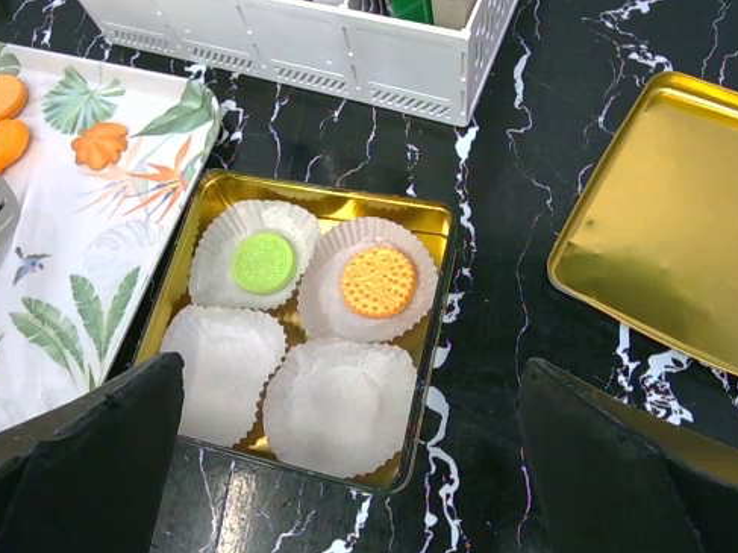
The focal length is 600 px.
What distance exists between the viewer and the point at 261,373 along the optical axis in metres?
0.38

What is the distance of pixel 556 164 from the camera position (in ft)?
1.35

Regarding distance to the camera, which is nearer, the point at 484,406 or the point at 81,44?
the point at 484,406

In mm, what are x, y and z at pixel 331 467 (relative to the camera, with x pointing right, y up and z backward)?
(-23, -113, -346)

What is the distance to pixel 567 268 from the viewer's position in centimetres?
38.2

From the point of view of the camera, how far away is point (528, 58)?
44.7 centimetres

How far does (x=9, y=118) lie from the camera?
1.589ft

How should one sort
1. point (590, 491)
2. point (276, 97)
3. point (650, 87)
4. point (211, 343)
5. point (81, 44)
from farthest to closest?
point (81, 44) → point (276, 97) → point (650, 87) → point (211, 343) → point (590, 491)

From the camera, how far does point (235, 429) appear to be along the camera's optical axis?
36.1 cm

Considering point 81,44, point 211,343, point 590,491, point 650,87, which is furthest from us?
point 81,44

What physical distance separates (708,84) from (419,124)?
0.19m

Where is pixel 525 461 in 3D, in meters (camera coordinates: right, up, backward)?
(0.091, -0.108, -0.345)

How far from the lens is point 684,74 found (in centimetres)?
40.6

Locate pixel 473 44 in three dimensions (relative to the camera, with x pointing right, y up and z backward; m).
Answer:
(0.065, 0.145, -0.378)

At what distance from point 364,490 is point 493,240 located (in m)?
0.18

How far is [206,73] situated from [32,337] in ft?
0.81

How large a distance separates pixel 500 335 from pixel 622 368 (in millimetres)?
73

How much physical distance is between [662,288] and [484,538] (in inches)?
7.34

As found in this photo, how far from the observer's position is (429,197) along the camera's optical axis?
417mm

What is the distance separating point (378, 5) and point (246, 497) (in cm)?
33.4

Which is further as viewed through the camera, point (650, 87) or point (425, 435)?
point (650, 87)

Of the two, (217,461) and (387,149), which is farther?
(387,149)

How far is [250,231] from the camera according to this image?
0.41 meters
